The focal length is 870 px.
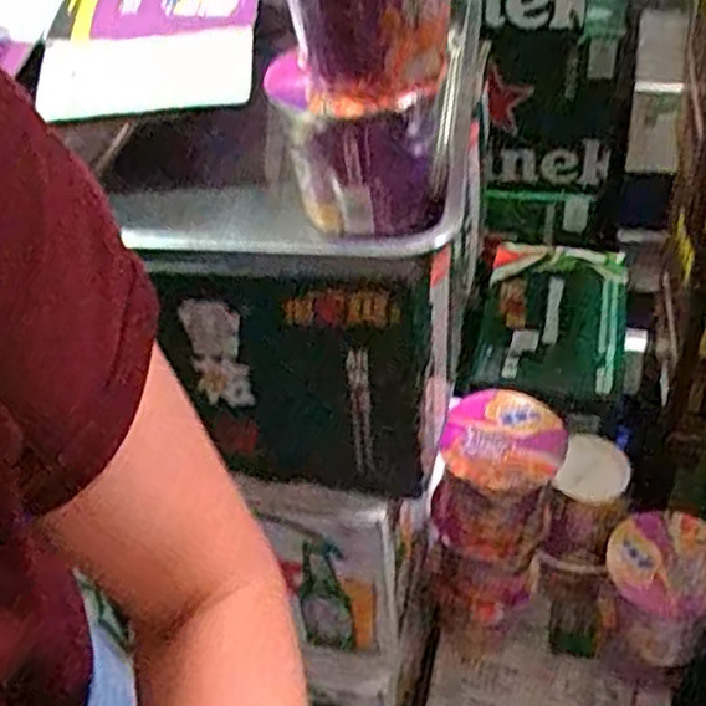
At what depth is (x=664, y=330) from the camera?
1.26m

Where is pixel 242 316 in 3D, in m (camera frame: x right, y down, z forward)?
(-0.072, -0.024, 0.567)

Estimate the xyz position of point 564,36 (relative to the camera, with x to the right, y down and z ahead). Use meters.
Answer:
(0.259, -0.386, 1.046)

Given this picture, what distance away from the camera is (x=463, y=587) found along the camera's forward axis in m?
0.85

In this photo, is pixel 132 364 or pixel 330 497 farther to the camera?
pixel 330 497

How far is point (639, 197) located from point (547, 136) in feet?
0.50

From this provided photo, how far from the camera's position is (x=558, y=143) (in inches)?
46.82

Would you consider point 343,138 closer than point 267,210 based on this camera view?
Yes

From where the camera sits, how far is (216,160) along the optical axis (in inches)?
24.17

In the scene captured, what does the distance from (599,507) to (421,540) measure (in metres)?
0.17

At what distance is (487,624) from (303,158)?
21.53 inches

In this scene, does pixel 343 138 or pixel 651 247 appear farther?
pixel 651 247

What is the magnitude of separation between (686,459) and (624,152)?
405 mm

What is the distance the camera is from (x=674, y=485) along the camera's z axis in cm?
110.2

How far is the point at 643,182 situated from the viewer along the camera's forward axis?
3.830 ft

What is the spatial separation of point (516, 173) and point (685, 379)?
37.4 cm

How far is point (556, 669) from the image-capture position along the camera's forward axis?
92.4 centimetres

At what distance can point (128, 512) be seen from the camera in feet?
1.01

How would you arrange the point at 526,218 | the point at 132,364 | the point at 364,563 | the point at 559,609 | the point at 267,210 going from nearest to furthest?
1. the point at 132,364
2. the point at 267,210
3. the point at 364,563
4. the point at 559,609
5. the point at 526,218

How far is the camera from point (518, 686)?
911 millimetres

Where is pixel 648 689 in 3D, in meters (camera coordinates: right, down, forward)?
(0.297, 0.337, 0.894)

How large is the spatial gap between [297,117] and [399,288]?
117 mm

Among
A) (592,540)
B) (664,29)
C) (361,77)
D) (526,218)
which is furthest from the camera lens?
(526,218)
